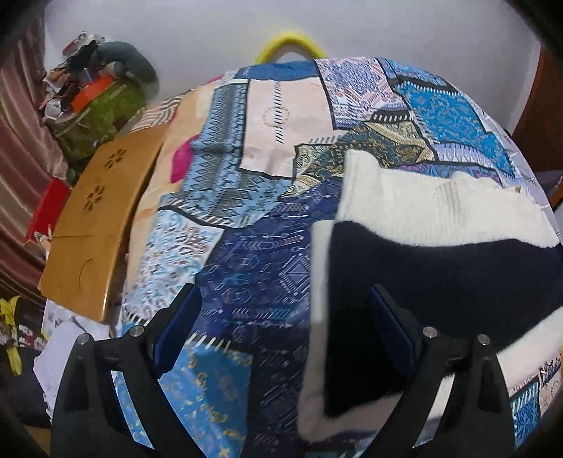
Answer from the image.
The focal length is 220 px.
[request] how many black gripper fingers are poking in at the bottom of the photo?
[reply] two pairs, so four prongs
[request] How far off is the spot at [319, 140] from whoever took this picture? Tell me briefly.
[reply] Roughly 36.4 cm from the viewpoint.
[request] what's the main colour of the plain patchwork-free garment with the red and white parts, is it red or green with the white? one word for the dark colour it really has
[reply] black
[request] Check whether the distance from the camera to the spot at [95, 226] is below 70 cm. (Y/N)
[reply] Y
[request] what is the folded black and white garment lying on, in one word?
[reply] quilt
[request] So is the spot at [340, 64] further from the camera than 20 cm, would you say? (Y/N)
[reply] Y
